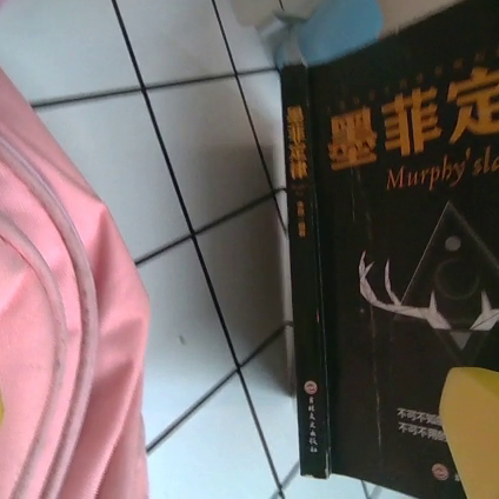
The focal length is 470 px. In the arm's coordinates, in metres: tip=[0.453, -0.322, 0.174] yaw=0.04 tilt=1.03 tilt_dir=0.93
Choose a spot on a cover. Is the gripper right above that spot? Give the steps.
Cover: pixel (440, 145)
Spot straight below the gripper: (24, 370)
Error right in the picture ≈ 0.121 m
Error up in the picture ≈ 0.088 m
Picture right, in the arm's axes = (cos(yaw), sin(yaw)) = (cos(0.04), sin(0.04)) = (0.999, 0.040)
Picture up, in the arm's axes = (-sin(yaw), cos(yaw)) = (-0.040, 0.999)
Move = error right × picture right + error up × picture up = 0.121 × (0.999, 0.040) + 0.088 × (-0.040, 0.999) = (0.117, 0.093) m
New position = tip + move = (0.453, -0.322) + (0.117, 0.093) = (0.570, -0.229) m
Length of the move = √(0.117² + 0.093²) = 0.149 m
Lined up (within 0.02 m)? 0.149 ≥ 0.02, so no
